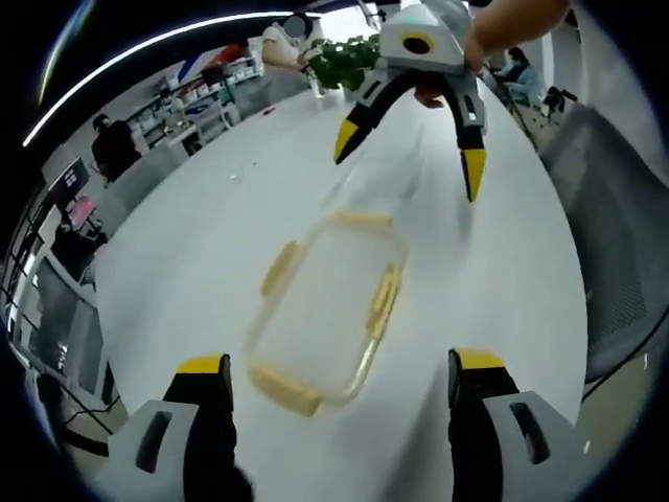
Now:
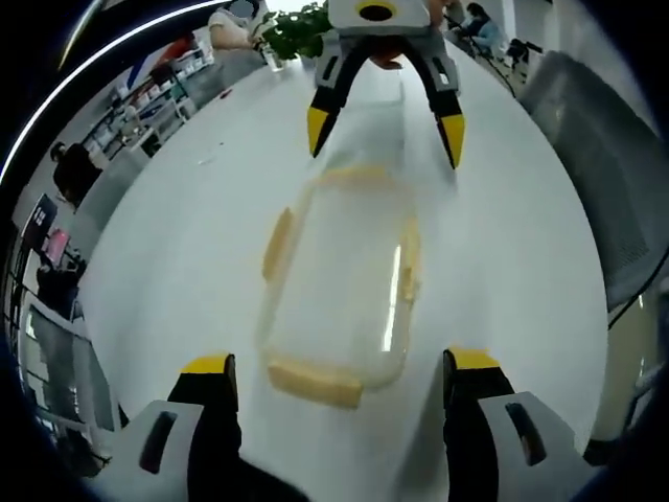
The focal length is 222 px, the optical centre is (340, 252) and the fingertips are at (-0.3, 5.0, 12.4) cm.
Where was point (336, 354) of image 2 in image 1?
[307, 369]
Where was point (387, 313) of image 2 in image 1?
[355, 344]
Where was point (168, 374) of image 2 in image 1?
[164, 370]
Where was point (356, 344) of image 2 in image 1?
[325, 364]
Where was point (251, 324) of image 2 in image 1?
[244, 331]
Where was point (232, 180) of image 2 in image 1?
[256, 202]
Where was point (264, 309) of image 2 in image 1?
[258, 320]
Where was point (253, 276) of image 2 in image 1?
[253, 291]
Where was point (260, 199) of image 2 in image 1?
[275, 225]
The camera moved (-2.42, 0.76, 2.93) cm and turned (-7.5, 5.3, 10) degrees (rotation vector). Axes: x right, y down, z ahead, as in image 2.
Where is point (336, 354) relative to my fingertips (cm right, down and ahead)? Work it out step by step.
Same point in image 1: (307, 369)
Lens distortion: large, but it mostly cancels out here
With the camera's turn undone = (307, 369) rotated by (7.5, -5.3, -10) degrees = (306, 341)
Parallax in x = 306 - 336 = -30 px
Pixels from centre = 306 - 340 = -34 px
Depth = (focal length · move right - pixels from centre · move ahead) / parallax = (222 · (-2.42) - (-34) · 2.93) / (-30) = (-537.24 - (-99.62)) / (-30) = -437.62 / (-30) = 14.6 cm
Right of the camera ≈ -0.3 cm
Down from the camera ≈ 7.3 cm
From the fingertips = (right, down, depth) - fingertips = (-0.3, 7.3, 14.6) - (-0.3, 5.0, 12.4) = (0.0, 2.3, 2.2) cm
Between the fingers? no
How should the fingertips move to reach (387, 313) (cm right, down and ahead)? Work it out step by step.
Same point in image 1: (355, 344)
Lens distortion: small
With the camera's turn undone = (355, 344) rotated by (7.5, -5.3, -10) degrees = (347, 309)
Parallax in x = 347 - 387 = -40 px
Pixels from centre = 347 - 340 = 7 px
Depth = (focal length · move right - pixels from centre · move ahead) / parallax = (222 · (-2.42) - 7 · 2.93) / (-40) = (-537.24 - 20.51) / (-40) = -557.75 / (-40) = 13.9 cm
Right of the camera ≈ 3.1 cm
Down from the camera ≈ 4.0 cm
From the fingertips = (right, down, depth) - fingertips = (3.1, 4.0, 13.9) - (-0.3, 5.0, 12.4) = (3.4, -1.0, 1.5) cm
Between the fingers? maybe
